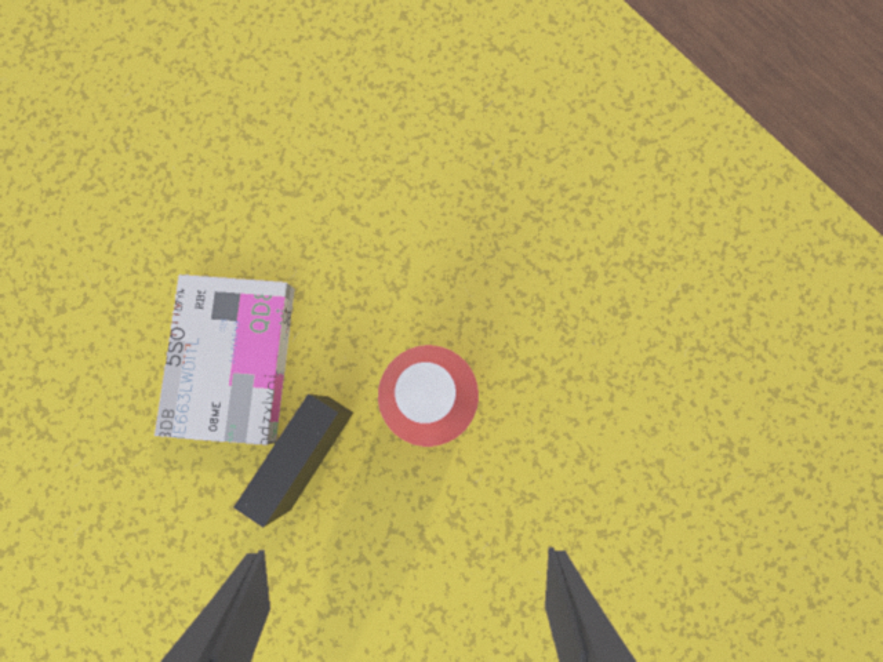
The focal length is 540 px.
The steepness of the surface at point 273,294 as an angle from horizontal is 0°.
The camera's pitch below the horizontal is 81°.
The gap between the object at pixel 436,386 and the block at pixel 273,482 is 3.1 centimeters.
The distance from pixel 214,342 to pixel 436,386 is 20.5 centimeters.
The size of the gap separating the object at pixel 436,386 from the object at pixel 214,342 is 8.5 centimeters.
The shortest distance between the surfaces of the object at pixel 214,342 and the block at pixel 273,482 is 1.3 centimeters.
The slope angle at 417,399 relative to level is 0°.
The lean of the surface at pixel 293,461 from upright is 90°.
